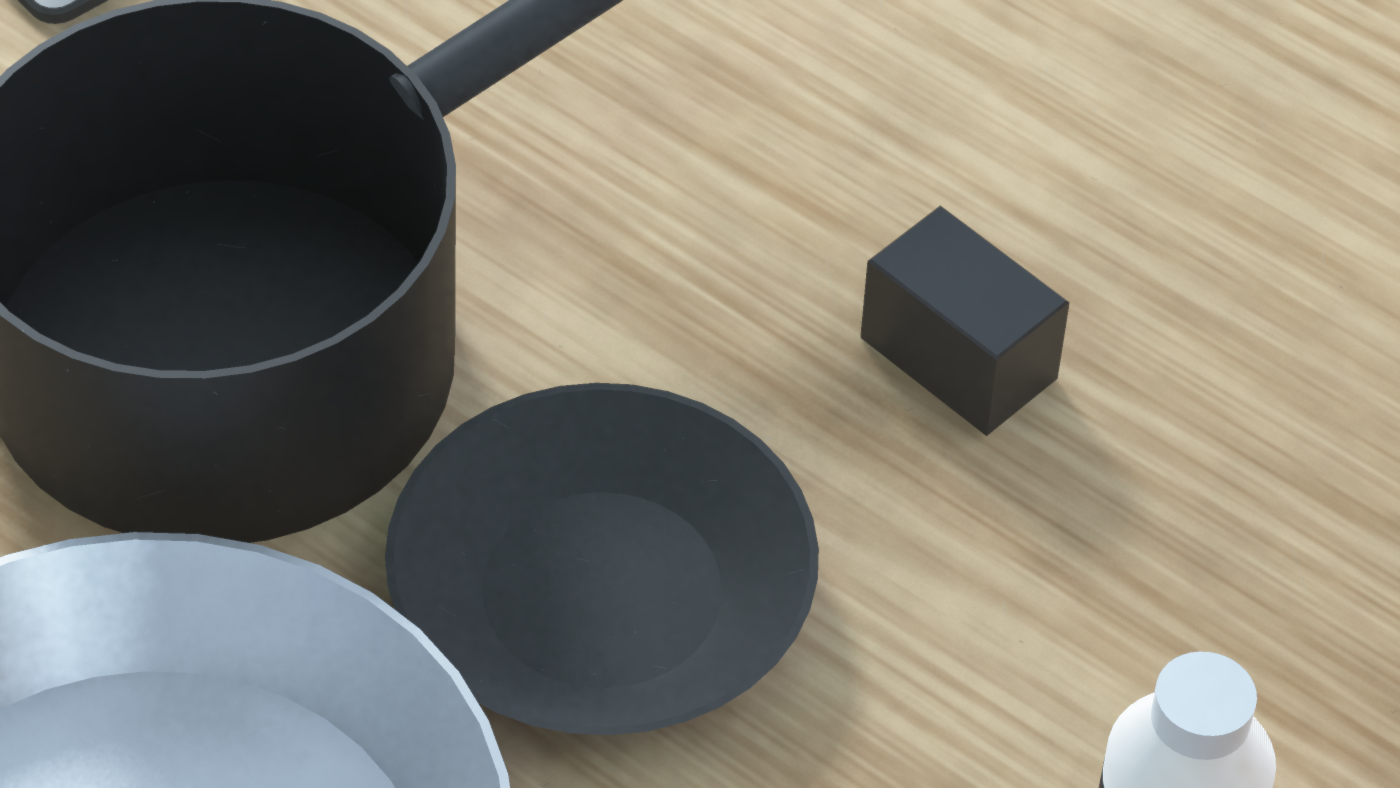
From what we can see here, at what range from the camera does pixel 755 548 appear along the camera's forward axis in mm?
1315

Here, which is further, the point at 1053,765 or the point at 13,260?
the point at 13,260

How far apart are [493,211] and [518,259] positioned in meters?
0.025

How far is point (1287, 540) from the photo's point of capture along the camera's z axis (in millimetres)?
1337

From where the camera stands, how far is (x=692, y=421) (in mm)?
1335

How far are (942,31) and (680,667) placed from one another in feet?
1.025

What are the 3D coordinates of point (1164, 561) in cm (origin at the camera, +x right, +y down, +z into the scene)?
(15.9, 5.7, 133.0)

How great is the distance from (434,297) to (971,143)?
9.71 inches

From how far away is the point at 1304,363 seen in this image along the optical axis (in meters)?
1.386

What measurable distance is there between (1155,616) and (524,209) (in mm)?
281

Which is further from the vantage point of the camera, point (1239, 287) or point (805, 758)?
point (1239, 287)

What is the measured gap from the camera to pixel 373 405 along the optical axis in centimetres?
130.0

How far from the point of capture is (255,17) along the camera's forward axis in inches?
53.36

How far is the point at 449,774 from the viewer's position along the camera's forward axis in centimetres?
124.0

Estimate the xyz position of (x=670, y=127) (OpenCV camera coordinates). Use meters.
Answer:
(-0.011, -0.099, 1.448)

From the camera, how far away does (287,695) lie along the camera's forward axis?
1.282 m
